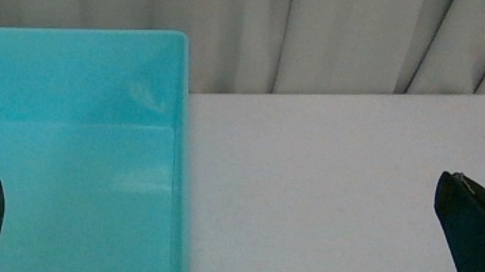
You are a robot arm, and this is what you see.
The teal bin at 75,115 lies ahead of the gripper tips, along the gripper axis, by 342 mm.
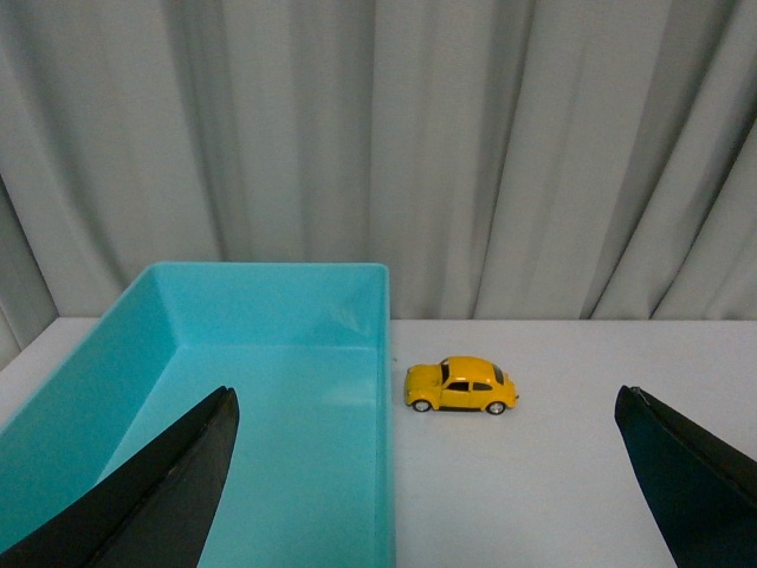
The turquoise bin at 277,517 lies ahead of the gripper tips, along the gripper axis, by 138 mm.
